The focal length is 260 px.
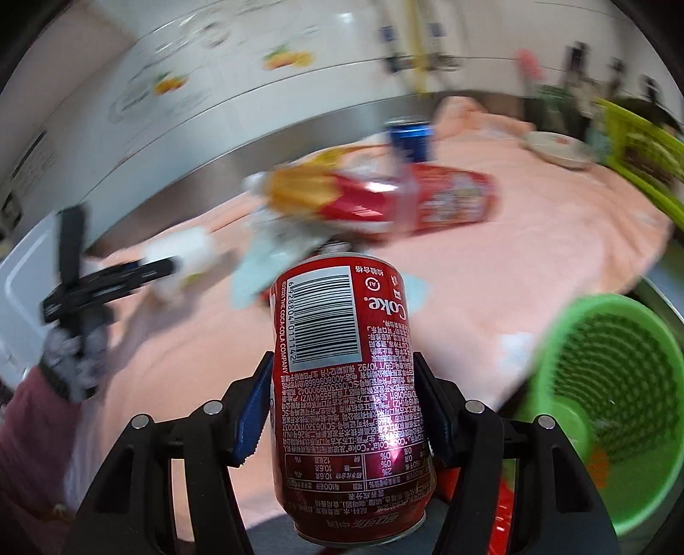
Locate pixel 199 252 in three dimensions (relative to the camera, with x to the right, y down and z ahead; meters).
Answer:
(-0.174, -0.047, 0.288)

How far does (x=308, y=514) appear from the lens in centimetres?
6.3

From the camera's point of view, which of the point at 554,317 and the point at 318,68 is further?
the point at 318,68

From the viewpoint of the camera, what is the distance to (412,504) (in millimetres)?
64

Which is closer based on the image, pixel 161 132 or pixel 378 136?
pixel 161 132

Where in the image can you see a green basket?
[615, 409]

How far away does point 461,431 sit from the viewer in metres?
0.068

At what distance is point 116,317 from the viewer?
34.0cm

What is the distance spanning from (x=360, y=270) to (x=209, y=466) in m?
0.083

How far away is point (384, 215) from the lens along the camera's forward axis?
0.245m

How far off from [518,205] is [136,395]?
0.535 m

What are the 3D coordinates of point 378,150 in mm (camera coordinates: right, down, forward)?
(80, -292, 492)

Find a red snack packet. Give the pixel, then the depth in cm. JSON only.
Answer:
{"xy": [411, 201], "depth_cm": 23.7}

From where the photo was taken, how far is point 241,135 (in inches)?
17.40

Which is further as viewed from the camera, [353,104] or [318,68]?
[353,104]

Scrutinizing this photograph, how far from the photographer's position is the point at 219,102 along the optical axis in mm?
379

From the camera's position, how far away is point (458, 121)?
52.3cm

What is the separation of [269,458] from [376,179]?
0.265 meters

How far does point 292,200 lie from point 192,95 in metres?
0.378

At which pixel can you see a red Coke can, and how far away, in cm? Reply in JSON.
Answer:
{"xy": [349, 384], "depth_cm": 8.0}
